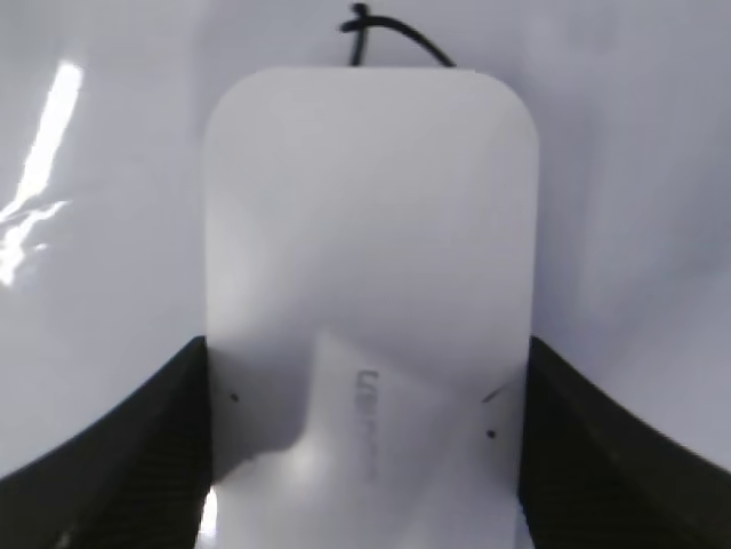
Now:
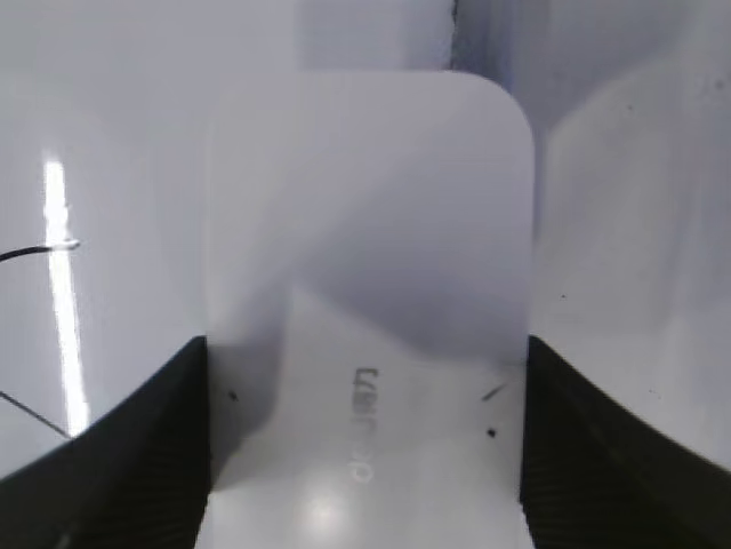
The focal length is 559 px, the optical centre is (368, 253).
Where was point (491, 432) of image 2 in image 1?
moved
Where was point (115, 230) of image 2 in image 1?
out of view
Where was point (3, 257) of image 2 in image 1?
out of view
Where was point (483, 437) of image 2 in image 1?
moved
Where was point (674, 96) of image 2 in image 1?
out of view
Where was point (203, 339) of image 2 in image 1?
on the gripper
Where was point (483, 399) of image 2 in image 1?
moved
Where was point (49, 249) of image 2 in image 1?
out of view
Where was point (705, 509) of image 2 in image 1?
on the gripper
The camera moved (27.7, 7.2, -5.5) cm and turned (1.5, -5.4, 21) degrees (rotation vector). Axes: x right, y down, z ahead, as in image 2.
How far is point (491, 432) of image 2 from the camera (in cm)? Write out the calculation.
In image 1: it moved, so can't triangulate
Depth by eye ≈ 10.6 cm
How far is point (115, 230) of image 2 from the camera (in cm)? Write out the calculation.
In image 1: out of view, so can't triangulate
Depth by eye ≈ 19.2 cm
